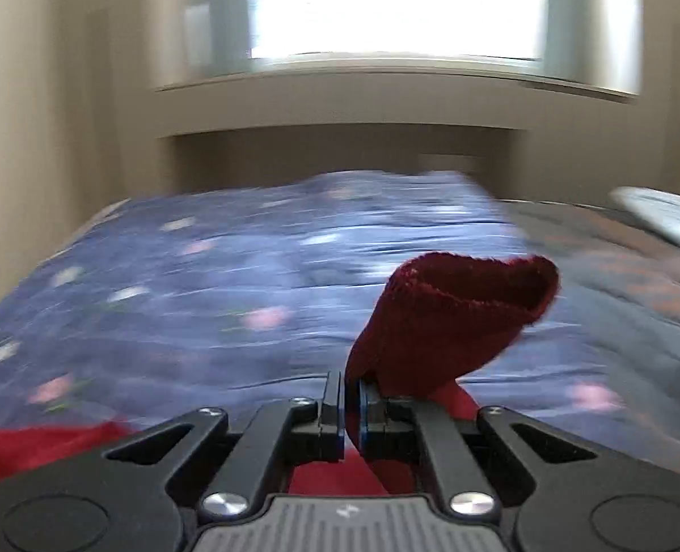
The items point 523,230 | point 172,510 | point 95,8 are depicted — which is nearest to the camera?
point 172,510

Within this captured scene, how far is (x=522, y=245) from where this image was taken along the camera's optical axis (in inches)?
25.68

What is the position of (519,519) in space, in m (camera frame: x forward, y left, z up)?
(0.050, -0.026, -0.035)

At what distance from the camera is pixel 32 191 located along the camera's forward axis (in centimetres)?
137.2

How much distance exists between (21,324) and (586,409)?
2.542ft

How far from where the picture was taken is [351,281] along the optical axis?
0.606 metres

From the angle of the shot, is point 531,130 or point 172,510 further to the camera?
point 531,130

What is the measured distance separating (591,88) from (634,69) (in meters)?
0.224

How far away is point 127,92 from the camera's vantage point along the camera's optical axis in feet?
4.683

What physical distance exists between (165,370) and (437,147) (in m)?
1.738

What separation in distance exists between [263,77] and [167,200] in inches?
25.01

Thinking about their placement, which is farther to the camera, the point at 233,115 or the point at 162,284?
the point at 233,115

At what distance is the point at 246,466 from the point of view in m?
0.067

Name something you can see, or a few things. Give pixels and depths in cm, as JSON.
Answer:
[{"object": "quilt", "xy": [176, 296], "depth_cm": 60.4}]

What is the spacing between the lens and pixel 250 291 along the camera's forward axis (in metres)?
0.610

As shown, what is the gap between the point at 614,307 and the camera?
561 millimetres

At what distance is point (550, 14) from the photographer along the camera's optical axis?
147.3 cm

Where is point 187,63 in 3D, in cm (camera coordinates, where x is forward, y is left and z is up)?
(158.8, 67.1, 92.9)
